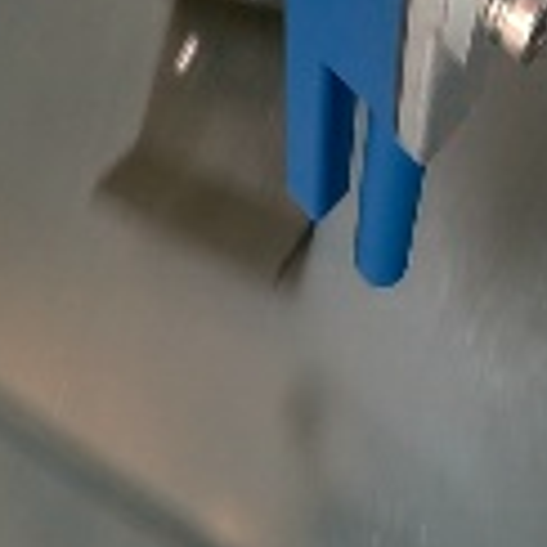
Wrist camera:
(1) Say the depth of the surface at (481,531).
Solution: 34 centimeters
(2) How much is the distance from the surface at (481,531) to the fixture at (199,123)?
Solution: 22 centimeters
(3) From the camera, how far is the fixture at (199,123)?
Solution: 41 centimeters
(4) Estimate how far from the lens the surface at (78,289) is.
Solution: 44 centimeters
